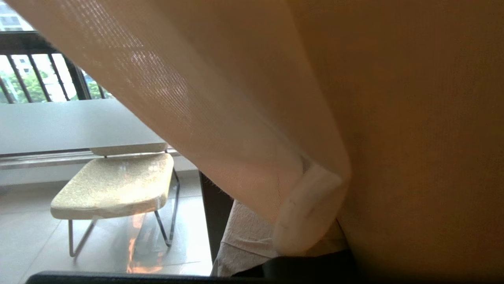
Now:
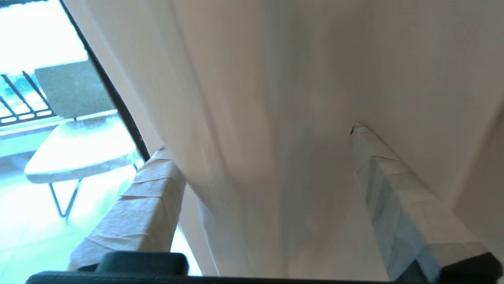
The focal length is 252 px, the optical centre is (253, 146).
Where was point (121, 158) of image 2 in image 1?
[145, 203]
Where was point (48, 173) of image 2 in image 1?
[72, 209]
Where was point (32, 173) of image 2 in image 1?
[57, 207]
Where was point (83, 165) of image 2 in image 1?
[108, 206]
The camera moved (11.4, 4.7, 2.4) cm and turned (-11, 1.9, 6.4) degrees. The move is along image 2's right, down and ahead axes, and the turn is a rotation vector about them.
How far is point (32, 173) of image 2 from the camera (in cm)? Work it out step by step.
Match in image 1: (57, 207)
Lens distortion: too large to triangulate
Depth by eye ~ 130.3 cm
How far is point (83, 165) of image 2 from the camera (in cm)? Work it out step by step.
Match in image 1: (108, 206)
Lens distortion: small
Without the rotation = (108, 206) rotated by (11, -1.9, -6.4) degrees = (107, 173)
Shift in x = 107 - 83 = 24 px
Pixels from centre = 107 - 253 = -146 px
Depth = (focal length * move right - pixels from centre * move ahead) / shift = (252 * 11.4 - (-146) * 2.4) / 24 = (2872.8 - (-350.4)) / 24 = 3223.2 / 24 = 134.3 cm
